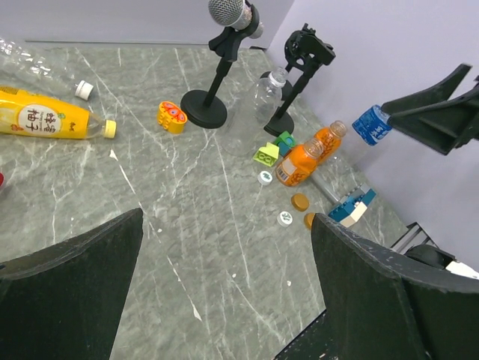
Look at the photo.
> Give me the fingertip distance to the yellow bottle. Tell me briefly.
My estimate: 0.42 m.
